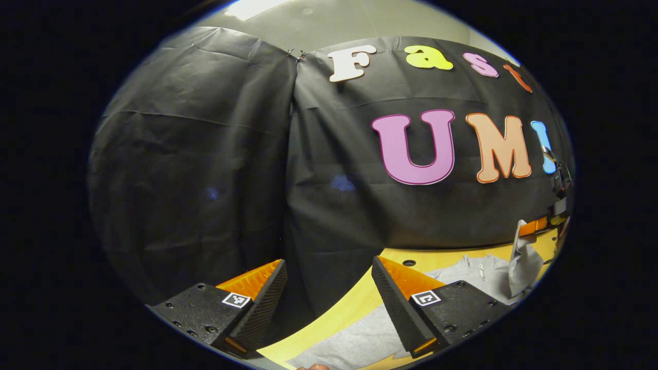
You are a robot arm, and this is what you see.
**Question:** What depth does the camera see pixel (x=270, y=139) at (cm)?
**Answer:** 58.5 cm.

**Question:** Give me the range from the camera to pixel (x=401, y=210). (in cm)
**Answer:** 60.3 cm.

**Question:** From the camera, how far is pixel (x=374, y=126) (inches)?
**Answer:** 23.8 in.

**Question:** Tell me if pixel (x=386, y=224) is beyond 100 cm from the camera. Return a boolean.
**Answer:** False

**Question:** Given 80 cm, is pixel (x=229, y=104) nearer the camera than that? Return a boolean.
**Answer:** True

